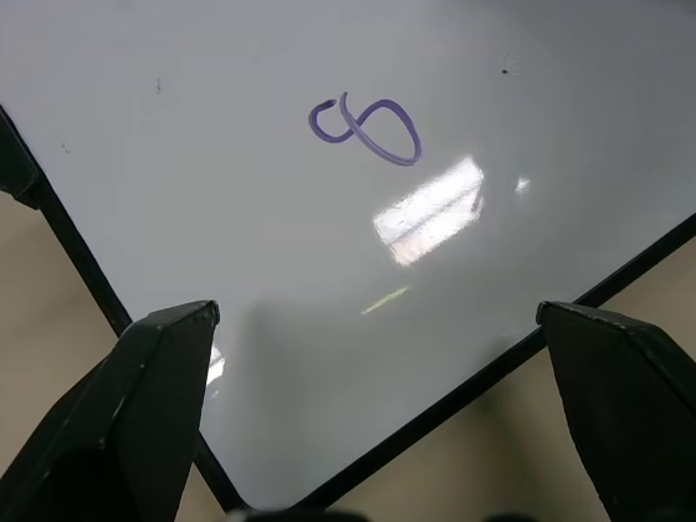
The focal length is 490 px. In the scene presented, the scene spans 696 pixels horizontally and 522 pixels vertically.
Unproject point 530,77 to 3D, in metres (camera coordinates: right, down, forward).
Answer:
(0.050, -0.051, 0.137)

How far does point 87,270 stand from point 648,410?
0.123 m

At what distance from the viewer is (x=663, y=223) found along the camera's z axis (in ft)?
0.405

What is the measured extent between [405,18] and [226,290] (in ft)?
0.301

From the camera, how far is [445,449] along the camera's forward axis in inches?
4.66

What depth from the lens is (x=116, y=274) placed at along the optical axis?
0.402 feet

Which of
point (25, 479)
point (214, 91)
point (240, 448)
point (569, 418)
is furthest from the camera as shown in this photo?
point (214, 91)

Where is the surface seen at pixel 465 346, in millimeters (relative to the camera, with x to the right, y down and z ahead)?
(28, 21, 118)

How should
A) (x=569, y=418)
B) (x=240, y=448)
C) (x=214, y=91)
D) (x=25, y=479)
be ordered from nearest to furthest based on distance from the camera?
(x=25, y=479), (x=569, y=418), (x=240, y=448), (x=214, y=91)

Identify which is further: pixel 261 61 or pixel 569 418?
pixel 261 61

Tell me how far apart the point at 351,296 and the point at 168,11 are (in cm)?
9.7

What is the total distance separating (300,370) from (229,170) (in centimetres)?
5.5

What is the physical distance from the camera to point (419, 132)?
133 millimetres

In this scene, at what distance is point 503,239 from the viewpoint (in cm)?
12.5

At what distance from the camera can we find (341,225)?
12.7 centimetres

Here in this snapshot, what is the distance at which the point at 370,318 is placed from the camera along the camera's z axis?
4.74 inches

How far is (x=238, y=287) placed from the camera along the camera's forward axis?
4.81 inches

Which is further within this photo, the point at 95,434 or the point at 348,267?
the point at 348,267

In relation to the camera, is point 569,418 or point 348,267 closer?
point 569,418

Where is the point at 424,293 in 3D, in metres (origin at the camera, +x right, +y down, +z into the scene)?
(0.019, 0.008, 0.122)

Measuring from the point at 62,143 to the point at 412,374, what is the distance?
0.361 feet

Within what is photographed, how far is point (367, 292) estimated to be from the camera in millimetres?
122

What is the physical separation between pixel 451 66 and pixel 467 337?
0.075 m
